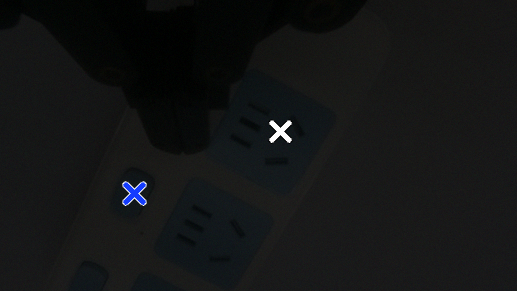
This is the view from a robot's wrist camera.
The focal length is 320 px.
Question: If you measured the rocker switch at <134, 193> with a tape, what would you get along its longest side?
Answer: About 0.018 m.

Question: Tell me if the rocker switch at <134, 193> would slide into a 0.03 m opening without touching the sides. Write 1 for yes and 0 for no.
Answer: 1

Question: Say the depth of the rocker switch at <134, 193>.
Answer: About 0.115 m.

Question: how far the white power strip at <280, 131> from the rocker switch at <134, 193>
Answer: About 0.056 m.

